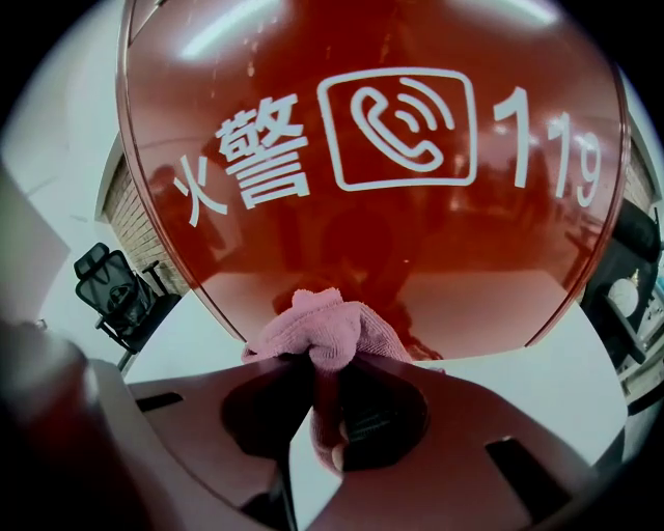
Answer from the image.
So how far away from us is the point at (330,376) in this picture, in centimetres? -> Somewhere near 8.6 cm.
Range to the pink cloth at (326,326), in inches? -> Approximately 3.4 in.
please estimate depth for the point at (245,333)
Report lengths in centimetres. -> Maybe 14.1 cm.
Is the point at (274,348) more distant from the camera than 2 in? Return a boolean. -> true
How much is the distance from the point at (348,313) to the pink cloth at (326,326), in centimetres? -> Approximately 1.6 cm.
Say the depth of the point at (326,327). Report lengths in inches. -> Estimated at 3.4 in.
